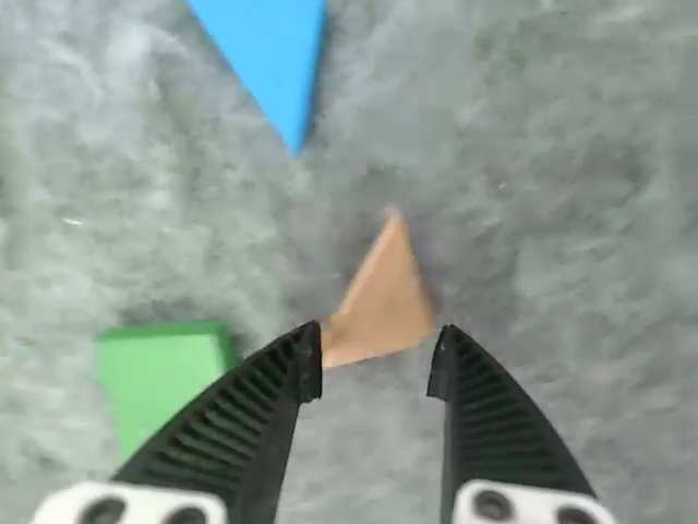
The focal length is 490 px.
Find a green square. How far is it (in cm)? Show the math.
Position in the image: (158, 372)
Edge pixels: (107, 397), (235, 361)
Span in pixels = √((235 - 107)² + (397 - 361)²) = 133 px
Real span ≈ 3.6 cm
Distance = focal length × real span / span in pixels = 490 × 3.6 / 133 = 13.3 cm
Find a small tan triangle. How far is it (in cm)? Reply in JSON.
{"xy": [382, 300], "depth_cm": 12.2}
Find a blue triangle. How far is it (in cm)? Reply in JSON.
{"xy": [274, 56], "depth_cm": 10.8}
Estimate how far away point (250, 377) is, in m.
0.105
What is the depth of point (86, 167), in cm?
12.4
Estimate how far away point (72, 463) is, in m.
0.149
